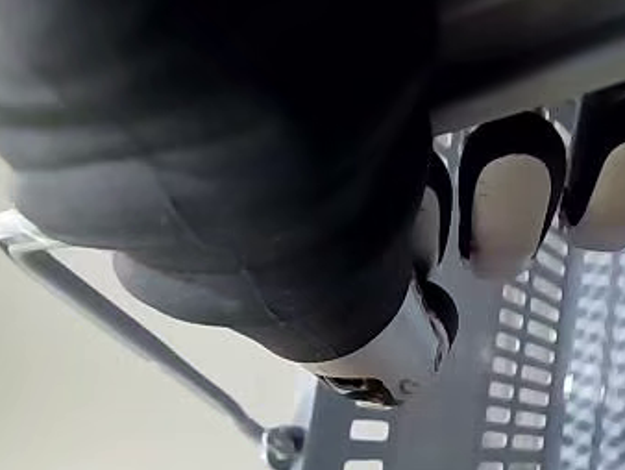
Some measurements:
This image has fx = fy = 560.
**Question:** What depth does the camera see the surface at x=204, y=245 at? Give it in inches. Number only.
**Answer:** 2.6

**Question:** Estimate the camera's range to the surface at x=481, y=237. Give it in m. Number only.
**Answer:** 0.105

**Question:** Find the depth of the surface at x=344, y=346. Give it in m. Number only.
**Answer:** 0.088

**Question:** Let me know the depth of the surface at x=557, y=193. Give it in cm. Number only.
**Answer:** 9.6

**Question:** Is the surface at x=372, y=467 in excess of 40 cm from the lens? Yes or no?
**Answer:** No.

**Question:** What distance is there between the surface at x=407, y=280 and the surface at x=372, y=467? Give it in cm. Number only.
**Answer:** 16.3

